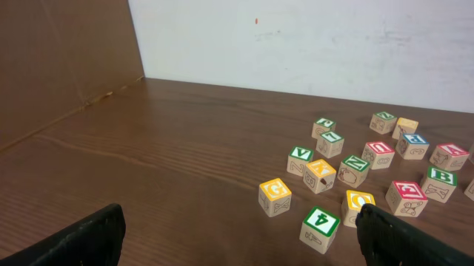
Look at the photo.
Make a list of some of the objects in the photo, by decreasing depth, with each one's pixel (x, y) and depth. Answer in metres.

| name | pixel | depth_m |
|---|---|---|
| wooden alphabet block | [383, 123] | 0.435 |
| wooden alphabet block | [322, 125] | 0.417 |
| wooden alphabet block | [404, 125] | 0.412 |
| wooden alphabet block | [329, 144] | 0.375 |
| wooden alphabet block | [410, 146] | 0.368 |
| wooden alphabet block | [379, 154] | 0.348 |
| wooden alphabet block | [447, 157] | 0.346 |
| wooden alphabet block | [298, 157] | 0.345 |
| wooden alphabet block | [353, 170] | 0.322 |
| wooden alphabet block | [319, 176] | 0.310 |
| wooden alphabet block | [438, 185] | 0.300 |
| wooden alphabet block | [274, 196] | 0.283 |
| wooden alphabet block | [404, 198] | 0.276 |
| wooden alphabet block | [352, 205] | 0.270 |
| wooden alphabet block | [319, 228] | 0.246 |

